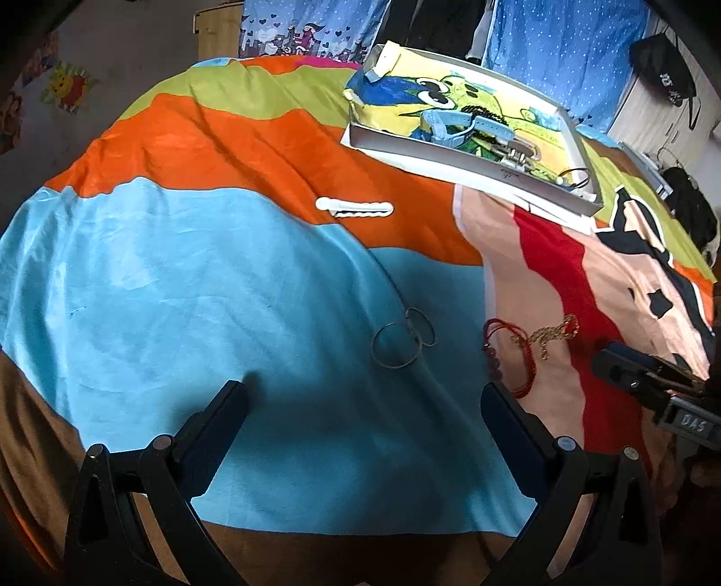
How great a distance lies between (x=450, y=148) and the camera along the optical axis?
0.797ft

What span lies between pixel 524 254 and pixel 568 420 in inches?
6.95

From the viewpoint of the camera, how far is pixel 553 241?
0.895ft

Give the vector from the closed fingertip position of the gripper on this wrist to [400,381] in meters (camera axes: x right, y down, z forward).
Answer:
(0.022, 0.010, 0.024)

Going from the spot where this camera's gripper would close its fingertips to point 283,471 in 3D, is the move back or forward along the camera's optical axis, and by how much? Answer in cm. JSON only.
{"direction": "back", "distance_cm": 2.7}

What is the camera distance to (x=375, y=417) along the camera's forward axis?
138 millimetres

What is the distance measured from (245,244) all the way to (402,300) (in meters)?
0.11

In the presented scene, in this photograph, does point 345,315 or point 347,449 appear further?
point 345,315

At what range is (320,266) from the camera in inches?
6.77

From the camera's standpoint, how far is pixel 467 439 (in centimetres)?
14.2

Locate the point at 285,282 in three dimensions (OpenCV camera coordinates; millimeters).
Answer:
(-43, -12, 153)

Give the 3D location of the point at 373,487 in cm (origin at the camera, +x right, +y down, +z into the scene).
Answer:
(0.6, 9.3, 11.8)

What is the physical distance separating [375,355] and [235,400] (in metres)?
0.09

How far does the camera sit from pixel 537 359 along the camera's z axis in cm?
17.8

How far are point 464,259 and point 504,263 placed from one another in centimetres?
5.1

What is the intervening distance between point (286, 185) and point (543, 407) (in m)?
0.27

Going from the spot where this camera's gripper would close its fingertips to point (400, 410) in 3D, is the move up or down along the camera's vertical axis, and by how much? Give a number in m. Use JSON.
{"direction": "down", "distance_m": 0.025}

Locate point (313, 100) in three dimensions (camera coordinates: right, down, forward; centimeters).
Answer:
(-6.9, -28.7, 30.9)

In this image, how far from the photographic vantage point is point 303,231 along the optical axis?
18.3 cm

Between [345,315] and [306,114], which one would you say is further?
[306,114]

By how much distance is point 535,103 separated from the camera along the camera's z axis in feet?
1.05

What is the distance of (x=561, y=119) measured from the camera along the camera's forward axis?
313 millimetres

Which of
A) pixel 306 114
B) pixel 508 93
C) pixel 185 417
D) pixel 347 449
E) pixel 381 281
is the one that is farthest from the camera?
pixel 508 93

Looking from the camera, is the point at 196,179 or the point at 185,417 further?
the point at 196,179

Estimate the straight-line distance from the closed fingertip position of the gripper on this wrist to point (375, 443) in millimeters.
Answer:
38

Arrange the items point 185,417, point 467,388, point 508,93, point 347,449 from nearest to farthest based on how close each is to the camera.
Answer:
point 185,417 < point 347,449 < point 467,388 < point 508,93

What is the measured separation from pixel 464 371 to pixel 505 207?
0.22 meters
